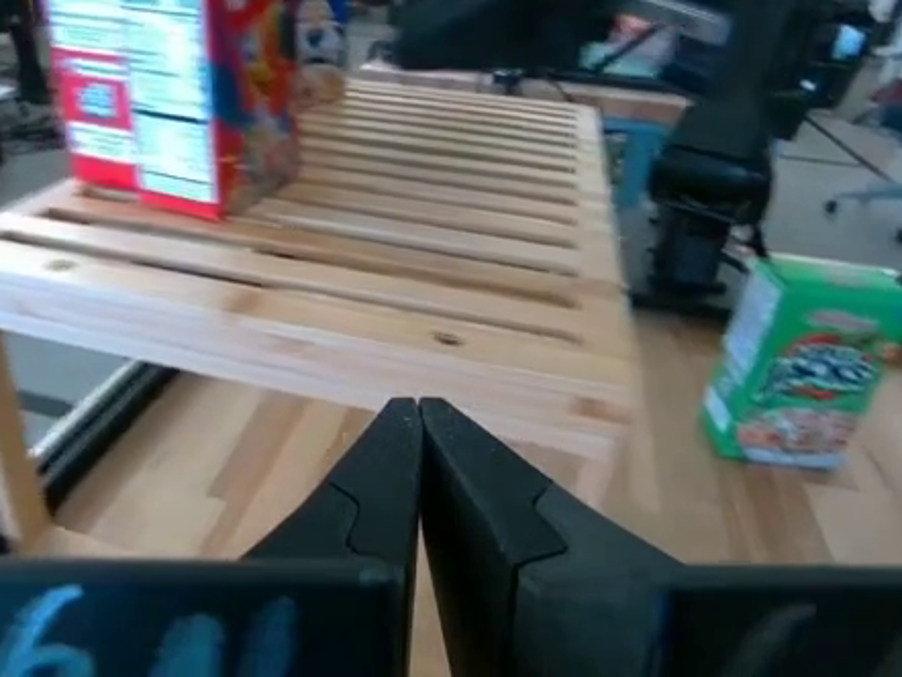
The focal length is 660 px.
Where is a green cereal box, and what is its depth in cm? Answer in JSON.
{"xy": [823, 317], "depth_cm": 36.6}
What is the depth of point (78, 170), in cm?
30.4
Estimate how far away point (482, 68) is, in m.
0.281
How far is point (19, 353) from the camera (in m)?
1.957
